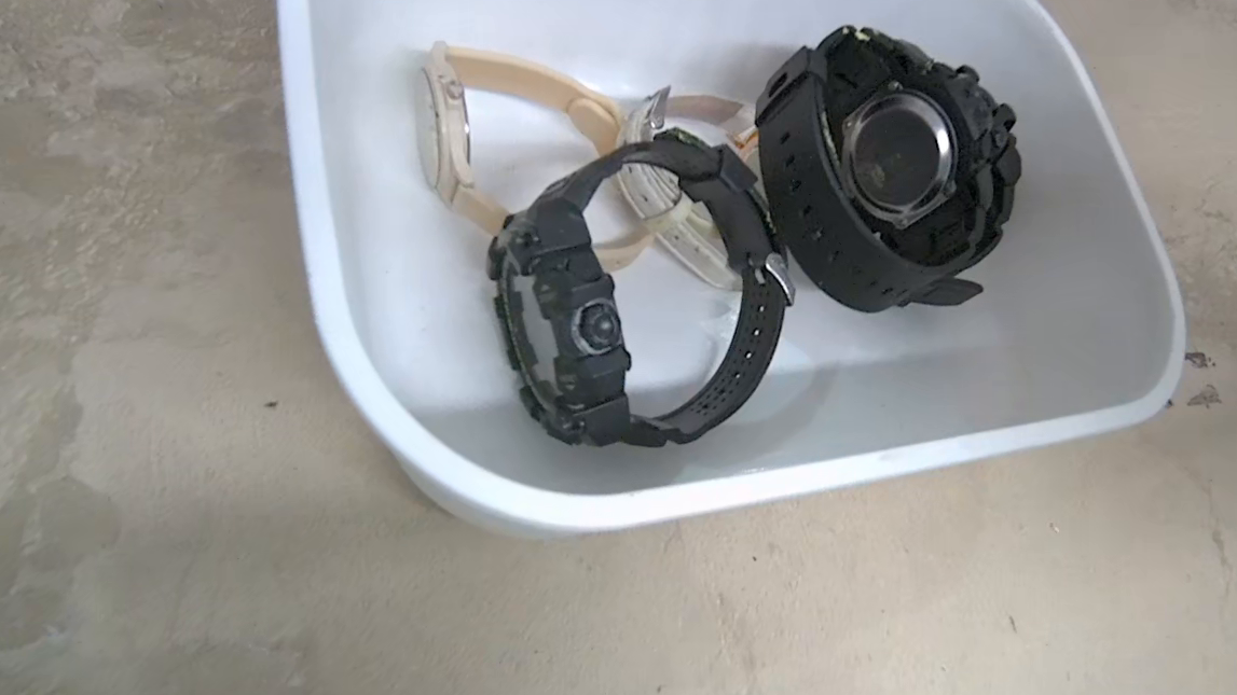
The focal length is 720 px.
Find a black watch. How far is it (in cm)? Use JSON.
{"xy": [552, 299], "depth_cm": 15.8}
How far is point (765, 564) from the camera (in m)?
0.21
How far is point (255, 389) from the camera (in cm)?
17.5
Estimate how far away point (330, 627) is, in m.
0.16
